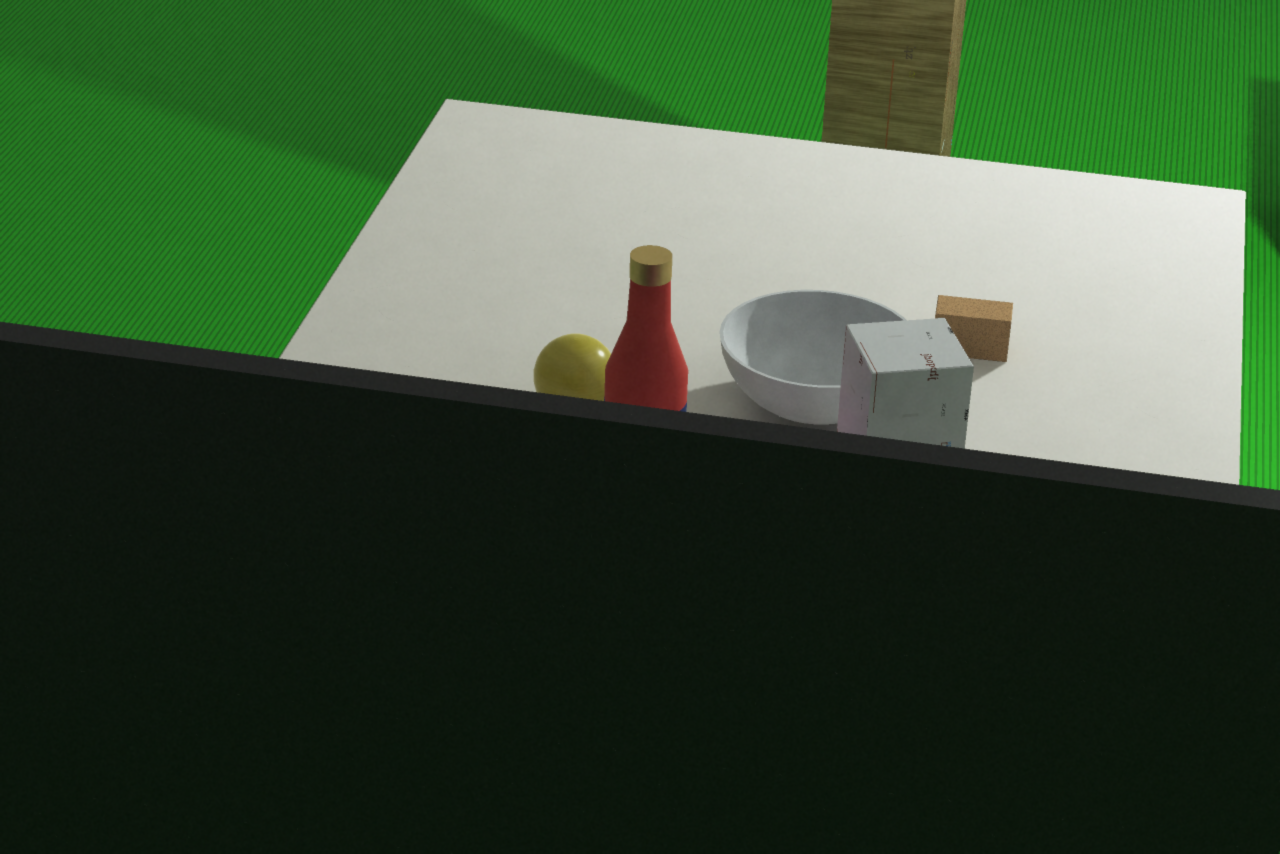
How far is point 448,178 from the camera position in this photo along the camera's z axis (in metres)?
2.51

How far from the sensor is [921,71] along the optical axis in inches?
138.47

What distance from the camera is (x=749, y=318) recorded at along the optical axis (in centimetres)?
220.6

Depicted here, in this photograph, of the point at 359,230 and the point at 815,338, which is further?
the point at 359,230

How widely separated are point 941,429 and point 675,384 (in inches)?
7.91

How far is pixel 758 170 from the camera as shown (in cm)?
255.0

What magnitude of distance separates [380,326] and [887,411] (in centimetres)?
59.0

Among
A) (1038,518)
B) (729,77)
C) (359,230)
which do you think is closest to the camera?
(1038,518)

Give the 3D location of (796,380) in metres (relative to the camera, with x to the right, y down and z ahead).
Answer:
(0.128, -0.038, 2.206)

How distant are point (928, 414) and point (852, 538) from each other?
0.38 meters

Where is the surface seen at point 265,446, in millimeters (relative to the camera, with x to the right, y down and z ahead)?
(-210, 11, 1519)

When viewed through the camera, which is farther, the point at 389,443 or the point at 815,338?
the point at 815,338

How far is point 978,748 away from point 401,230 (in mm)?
1044

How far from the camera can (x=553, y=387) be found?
2.12 meters

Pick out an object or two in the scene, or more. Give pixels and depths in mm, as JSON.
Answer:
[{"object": "box", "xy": [978, 325], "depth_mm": 2238}, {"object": "ball", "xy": [572, 367], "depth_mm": 2110}]

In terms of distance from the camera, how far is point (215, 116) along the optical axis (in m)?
4.25

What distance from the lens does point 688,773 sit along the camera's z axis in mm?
1577

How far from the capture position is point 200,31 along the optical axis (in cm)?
453.7
